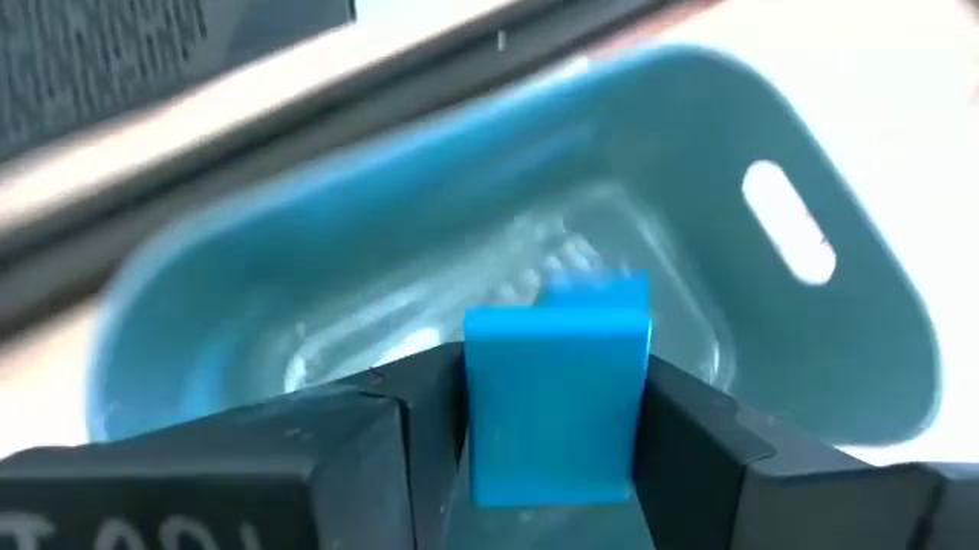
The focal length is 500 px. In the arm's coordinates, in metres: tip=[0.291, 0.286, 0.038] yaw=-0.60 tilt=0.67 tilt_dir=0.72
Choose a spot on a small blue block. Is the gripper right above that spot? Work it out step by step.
Small blue block: pixel (554, 401)
Where the gripper would land: (540, 366)
Gap right in the image ≈ -0.004 m
Gap up in the image ≈ -0.009 m
Image right, in the arm's axes = (cos(yaw), sin(yaw)) = (cos(-0.60), sin(-0.60)) = (0.825, -0.565)
Image up, in the arm's axes = (-sin(yaw), cos(yaw)) = (0.565, 0.825)
Move = gap right · image right + gap up · image up = -0.004 · (0.825, -0.565) + (-0.009) · (0.565, 0.825) = (-0.008, -0.005) m
Target = tip + move = (0.291, 0.286) + (-0.008, -0.005) = (0.283, 0.281) m
Length of the move = √((-0.008)² + (-0.005)²) = 0.009 m
Lined up (within 0.02 m)? 0.009 < 0.02, so yes
